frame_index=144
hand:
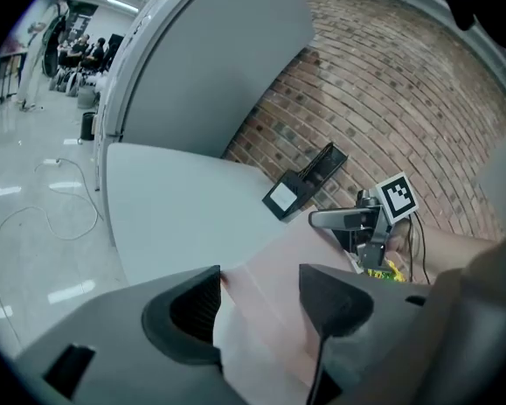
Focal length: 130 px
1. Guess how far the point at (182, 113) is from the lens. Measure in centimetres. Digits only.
39
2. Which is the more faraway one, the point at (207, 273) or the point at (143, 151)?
point at (143, 151)
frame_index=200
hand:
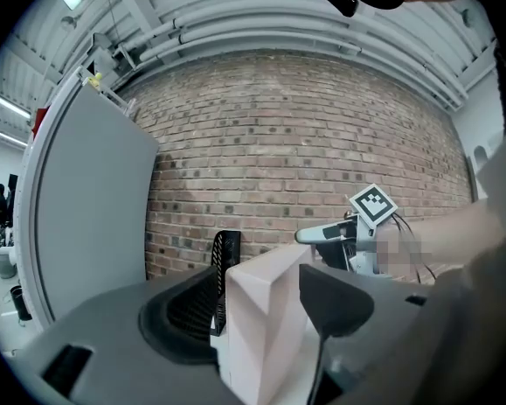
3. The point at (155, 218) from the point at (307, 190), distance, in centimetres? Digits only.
80
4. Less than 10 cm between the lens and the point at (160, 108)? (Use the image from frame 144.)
No.
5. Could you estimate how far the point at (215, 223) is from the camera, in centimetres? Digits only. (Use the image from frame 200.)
60
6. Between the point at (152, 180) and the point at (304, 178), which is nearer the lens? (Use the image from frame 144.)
point at (152, 180)
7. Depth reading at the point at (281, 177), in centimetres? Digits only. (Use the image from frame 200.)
59
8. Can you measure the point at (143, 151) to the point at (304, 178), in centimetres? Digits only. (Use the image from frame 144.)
57
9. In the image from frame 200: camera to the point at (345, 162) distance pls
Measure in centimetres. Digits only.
57
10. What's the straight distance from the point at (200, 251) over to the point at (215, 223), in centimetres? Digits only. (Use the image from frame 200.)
16
